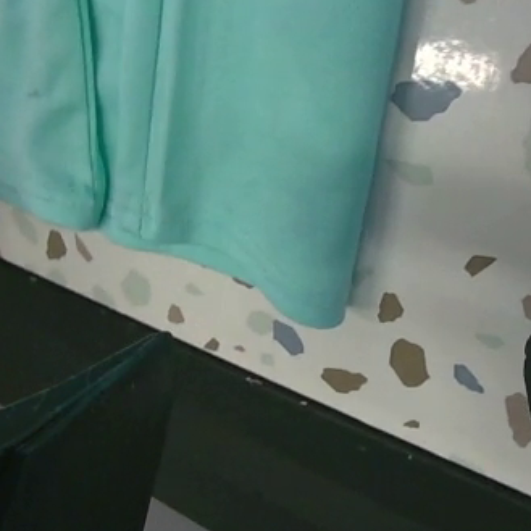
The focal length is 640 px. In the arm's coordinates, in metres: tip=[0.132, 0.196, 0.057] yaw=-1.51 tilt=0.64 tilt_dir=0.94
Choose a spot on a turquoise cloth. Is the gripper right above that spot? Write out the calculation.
Turquoise cloth: at (142, 58)
Going straight down, the gripper lands at: (439, 263)
Offset right in the picture ≈ -0.100 m
Offset up in the picture ≈ 0.053 m
Picture right, in the arm's axes = (cos(yaw), sin(yaw)) = (cos(-1.51), sin(-1.51)) = (0.061, -0.998)
Picture up, in the arm's axes = (-sin(yaw), cos(yaw)) = (0.998, 0.061)
Move = offset right × picture right + offset up × picture up = -0.100 × (0.061, -0.998) + 0.053 × (0.998, 0.061) = (0.047, 0.103) m
Goal = tip + move = (0.132, 0.196) + (0.047, 0.103) = (0.179, 0.299) m
Length of the move = √(0.047² + 0.103²) = 0.113 m
Lined up (within 0.02 m)? 0.113 ≥ 0.02, so no
